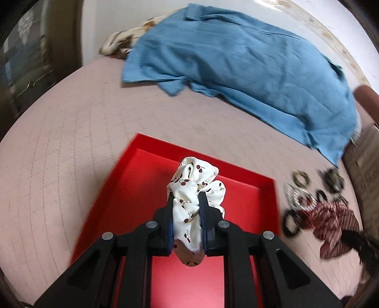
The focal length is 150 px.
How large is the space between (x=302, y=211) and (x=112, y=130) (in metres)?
0.405

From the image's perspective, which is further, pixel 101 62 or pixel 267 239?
pixel 101 62

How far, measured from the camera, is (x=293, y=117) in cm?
40.2

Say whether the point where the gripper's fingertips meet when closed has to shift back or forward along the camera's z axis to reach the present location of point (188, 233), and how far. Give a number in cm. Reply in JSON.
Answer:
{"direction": "back", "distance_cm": 4.1}

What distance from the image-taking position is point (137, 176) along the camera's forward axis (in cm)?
19.6

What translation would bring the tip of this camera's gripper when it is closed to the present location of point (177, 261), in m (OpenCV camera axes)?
(-0.012, 0.086, 0.009)

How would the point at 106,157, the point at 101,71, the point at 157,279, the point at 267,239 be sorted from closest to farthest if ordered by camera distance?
1. the point at 267,239
2. the point at 157,279
3. the point at 106,157
4. the point at 101,71

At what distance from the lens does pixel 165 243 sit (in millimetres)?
68

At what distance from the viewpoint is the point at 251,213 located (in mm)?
200

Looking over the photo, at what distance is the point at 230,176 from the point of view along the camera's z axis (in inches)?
8.81

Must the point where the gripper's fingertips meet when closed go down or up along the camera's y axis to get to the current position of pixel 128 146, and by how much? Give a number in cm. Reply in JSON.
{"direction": "up", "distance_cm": 5.1}

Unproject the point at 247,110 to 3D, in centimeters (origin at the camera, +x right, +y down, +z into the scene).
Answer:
(17.8, -14.6, 39.7)

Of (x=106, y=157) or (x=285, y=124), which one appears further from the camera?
(x=285, y=124)

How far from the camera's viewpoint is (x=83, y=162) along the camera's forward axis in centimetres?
18.8

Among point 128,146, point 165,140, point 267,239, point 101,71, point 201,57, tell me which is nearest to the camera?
point 267,239

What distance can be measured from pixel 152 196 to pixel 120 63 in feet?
1.707

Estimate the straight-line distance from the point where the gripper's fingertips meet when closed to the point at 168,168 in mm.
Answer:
93

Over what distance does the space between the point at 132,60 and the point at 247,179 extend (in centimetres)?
45.6

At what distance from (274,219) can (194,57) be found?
0.433 meters

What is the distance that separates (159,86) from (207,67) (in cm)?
14.9

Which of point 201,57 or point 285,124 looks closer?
point 201,57

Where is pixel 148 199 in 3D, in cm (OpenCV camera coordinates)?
(-5.1, 5.3, 18.0)

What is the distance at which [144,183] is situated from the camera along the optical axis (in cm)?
19.2

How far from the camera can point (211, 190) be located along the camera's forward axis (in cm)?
13.1

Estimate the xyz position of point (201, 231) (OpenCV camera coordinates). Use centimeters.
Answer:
(0.9, 4.7, 8.7)

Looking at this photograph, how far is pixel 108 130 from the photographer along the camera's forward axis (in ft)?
0.783

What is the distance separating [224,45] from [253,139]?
1.046ft
